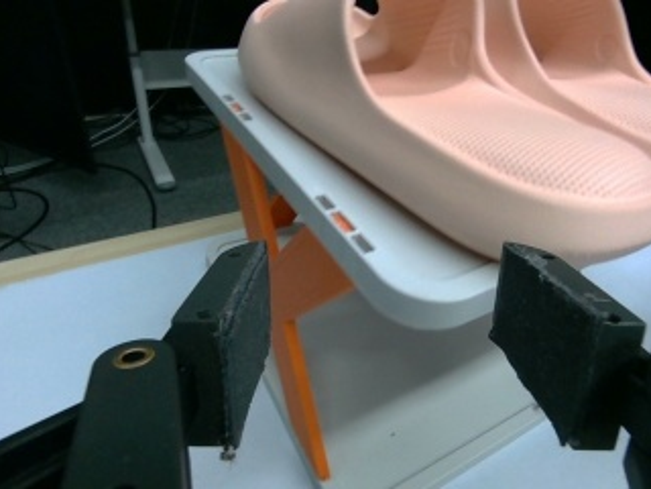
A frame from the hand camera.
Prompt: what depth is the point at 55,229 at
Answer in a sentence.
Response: Looking through the camera, the point at 55,229 is about 58.1 in away.

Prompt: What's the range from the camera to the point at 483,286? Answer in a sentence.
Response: The camera depth at the point at 483,286 is 5.4 in.

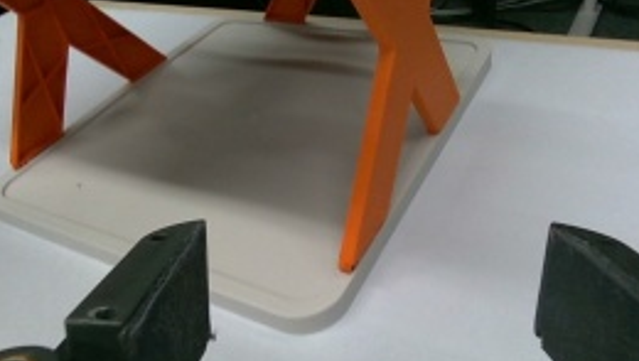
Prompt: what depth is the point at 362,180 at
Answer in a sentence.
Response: Looking through the camera, the point at 362,180 is about 8.9 in away.

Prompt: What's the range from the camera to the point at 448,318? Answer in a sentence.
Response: The camera depth at the point at 448,318 is 8.7 in.

